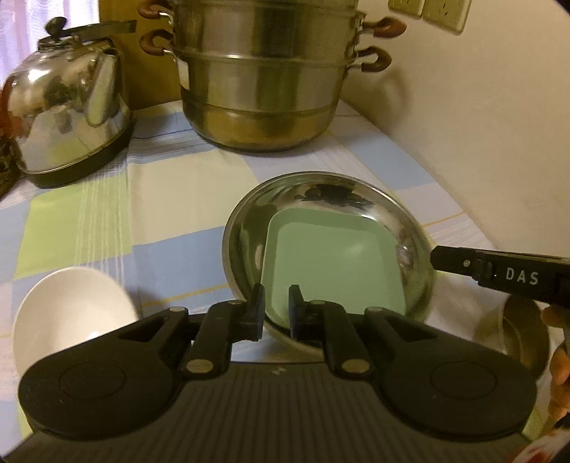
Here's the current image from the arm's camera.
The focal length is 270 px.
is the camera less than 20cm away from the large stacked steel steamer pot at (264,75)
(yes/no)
No
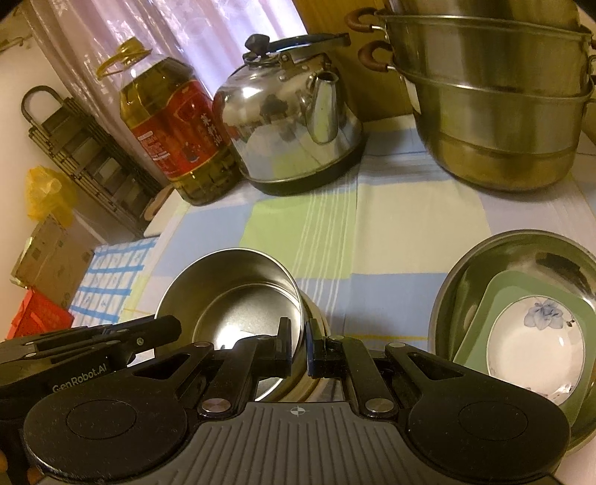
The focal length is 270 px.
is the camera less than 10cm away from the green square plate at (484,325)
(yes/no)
No
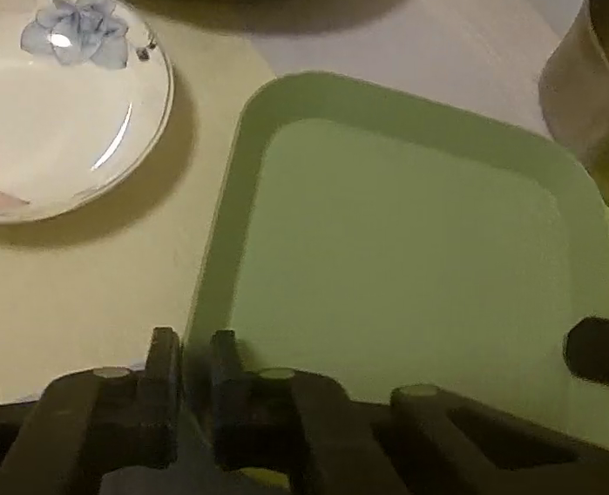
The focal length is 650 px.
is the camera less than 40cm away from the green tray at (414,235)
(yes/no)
Yes
